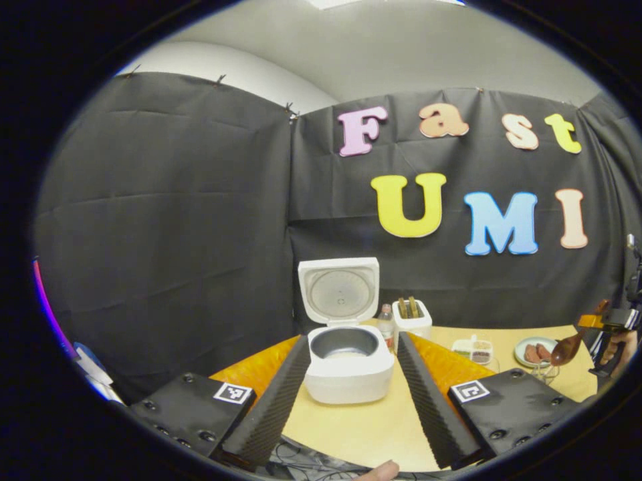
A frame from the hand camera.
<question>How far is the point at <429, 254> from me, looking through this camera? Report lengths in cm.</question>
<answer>90.1</answer>
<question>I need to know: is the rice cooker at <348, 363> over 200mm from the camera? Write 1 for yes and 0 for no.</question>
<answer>1</answer>
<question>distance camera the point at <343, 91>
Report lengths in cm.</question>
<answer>244.0</answer>
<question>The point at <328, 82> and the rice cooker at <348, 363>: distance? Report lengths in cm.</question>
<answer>341.2</answer>
